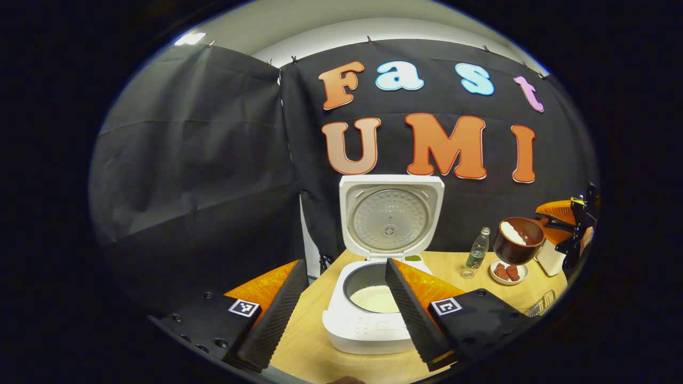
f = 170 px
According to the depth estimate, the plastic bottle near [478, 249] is 39.9cm from the camera.
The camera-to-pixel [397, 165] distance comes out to 70.9cm.
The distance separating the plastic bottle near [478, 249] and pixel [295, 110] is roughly 118.6cm.
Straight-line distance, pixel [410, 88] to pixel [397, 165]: 41.5cm.
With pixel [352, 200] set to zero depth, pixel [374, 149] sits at 36.0cm.
